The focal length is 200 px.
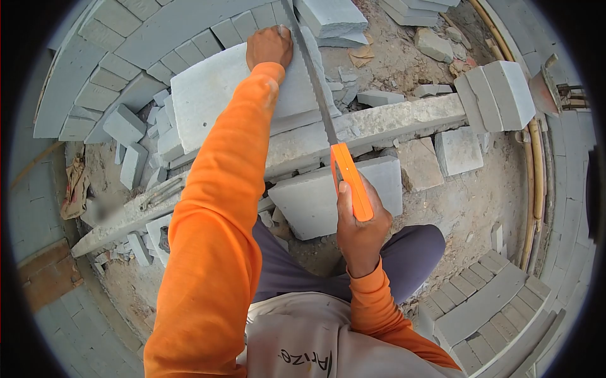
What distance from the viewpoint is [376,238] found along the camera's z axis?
0.244m

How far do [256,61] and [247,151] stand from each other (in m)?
0.207

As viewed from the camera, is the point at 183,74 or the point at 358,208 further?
the point at 183,74

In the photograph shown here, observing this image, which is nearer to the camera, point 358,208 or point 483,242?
point 358,208

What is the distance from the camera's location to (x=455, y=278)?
77.9 centimetres

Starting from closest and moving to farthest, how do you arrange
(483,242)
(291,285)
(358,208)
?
(358,208) < (291,285) < (483,242)

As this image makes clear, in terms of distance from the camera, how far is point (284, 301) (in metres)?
0.433

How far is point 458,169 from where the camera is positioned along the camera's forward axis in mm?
634

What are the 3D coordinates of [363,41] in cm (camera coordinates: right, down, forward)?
(22.4, -58.9, 54.7)

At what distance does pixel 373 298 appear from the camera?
278 mm

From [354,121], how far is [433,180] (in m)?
0.435

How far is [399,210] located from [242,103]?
0.598m

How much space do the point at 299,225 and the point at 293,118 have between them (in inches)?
12.90

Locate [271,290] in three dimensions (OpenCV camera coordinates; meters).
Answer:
(-0.084, 0.237, 0.430)

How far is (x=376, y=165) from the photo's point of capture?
1.827ft

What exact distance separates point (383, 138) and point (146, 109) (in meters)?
1.112

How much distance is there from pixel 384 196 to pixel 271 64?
50.0cm

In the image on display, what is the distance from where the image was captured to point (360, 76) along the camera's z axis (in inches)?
26.07

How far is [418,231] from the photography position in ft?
1.493

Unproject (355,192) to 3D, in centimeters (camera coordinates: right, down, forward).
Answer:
(6.5, -0.3, 24.9)

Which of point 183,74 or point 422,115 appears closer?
point 183,74

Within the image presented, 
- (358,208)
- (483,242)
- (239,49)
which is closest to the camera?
(358,208)

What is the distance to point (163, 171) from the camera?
619 mm
